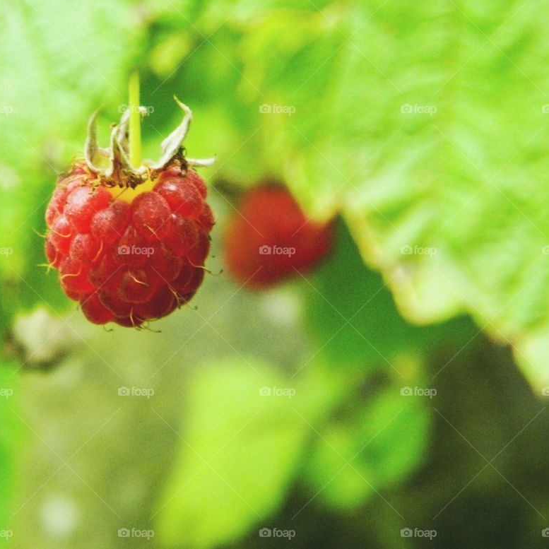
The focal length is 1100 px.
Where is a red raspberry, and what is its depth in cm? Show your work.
Location: (129, 227)
Edges: (119, 323), (138, 83)
Size in the image = sqrt((138 - 119)**2 + (323 - 83)**2) = 241 px
Real size ~ 2.8 cm
Depth = focal length * real size / size in the image = 1100 * 2.8 / 241 = 12.8 cm
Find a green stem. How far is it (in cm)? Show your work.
Location: (134, 121)
Edges: (134, 71), (136, 167)
Size in the image = sqrt((136 - 134)**2 + (167 - 71)**2) = 96 px
Real size ~ 1.1 cm
Depth = focal length * real size / size in the image = 1100 * 1.1 / 96 = 12.6 cm
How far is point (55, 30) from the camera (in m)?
0.108
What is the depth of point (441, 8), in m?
0.107
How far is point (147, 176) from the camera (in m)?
0.130
